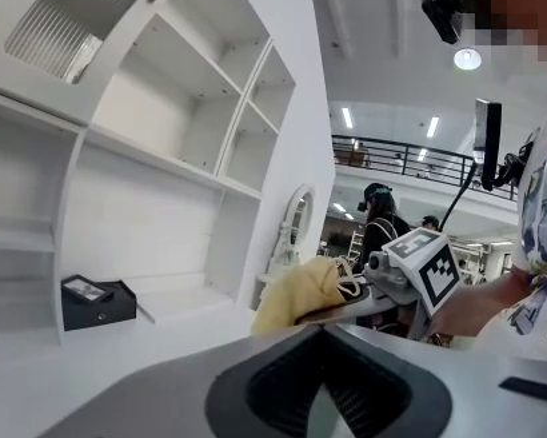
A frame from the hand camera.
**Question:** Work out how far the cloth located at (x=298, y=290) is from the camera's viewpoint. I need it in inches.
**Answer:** 7.1 in

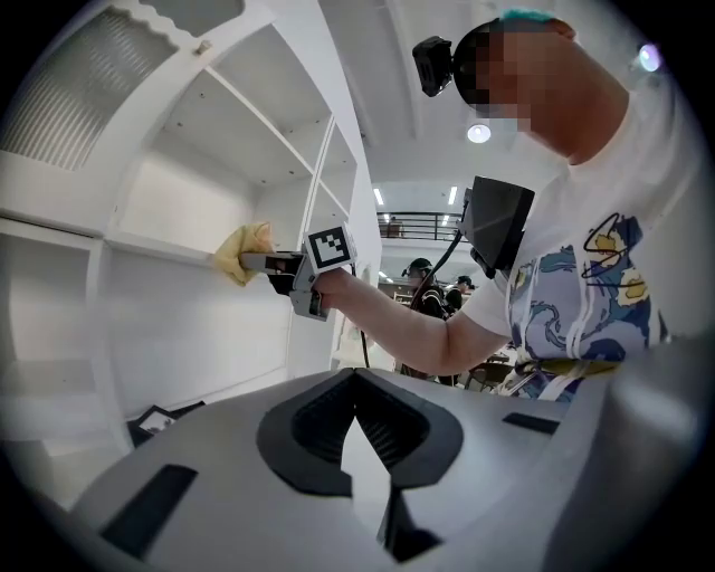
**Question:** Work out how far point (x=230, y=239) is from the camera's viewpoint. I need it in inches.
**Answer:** 9.3 in

